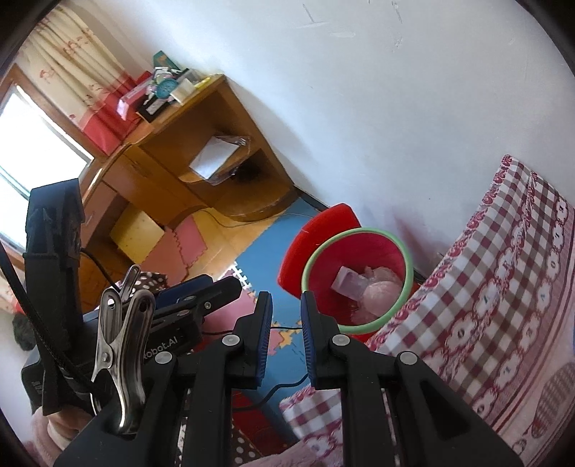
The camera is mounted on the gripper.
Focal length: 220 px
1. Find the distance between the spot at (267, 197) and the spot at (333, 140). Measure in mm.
747
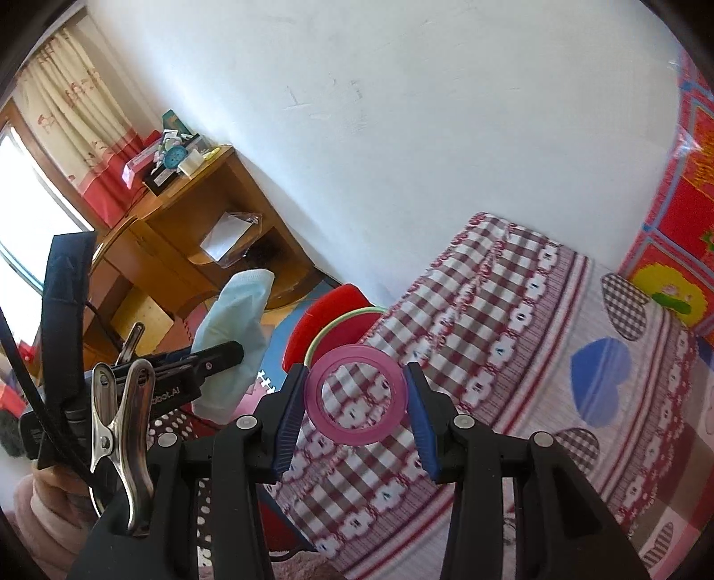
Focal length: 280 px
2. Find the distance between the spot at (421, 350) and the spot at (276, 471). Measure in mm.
201
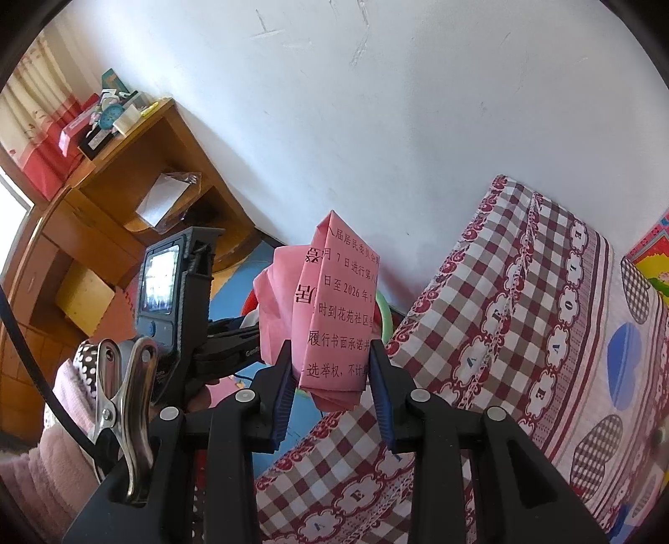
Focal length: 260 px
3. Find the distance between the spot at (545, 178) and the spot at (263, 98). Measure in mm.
423
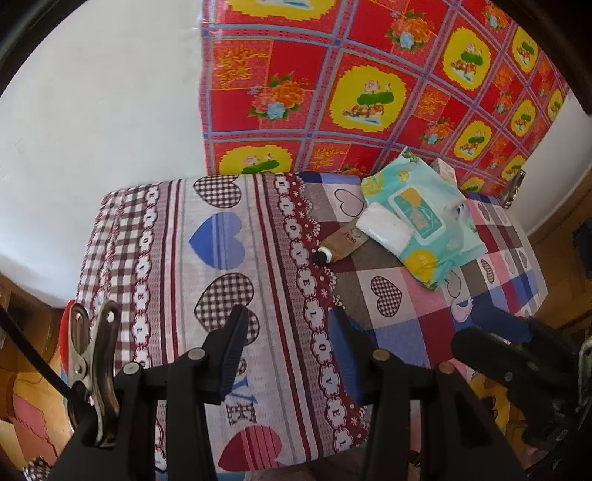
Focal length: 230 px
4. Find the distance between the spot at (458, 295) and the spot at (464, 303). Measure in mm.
18
